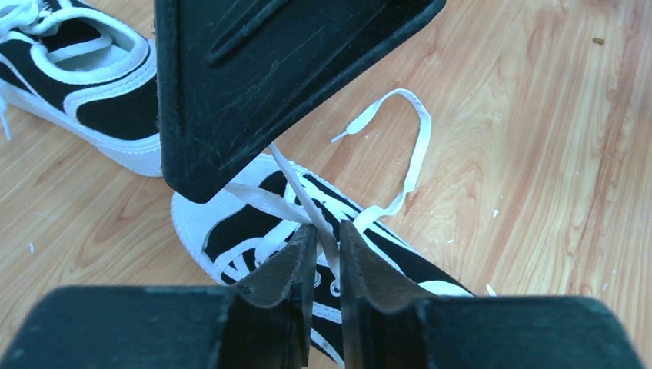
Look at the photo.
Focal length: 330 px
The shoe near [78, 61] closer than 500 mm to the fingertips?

Yes

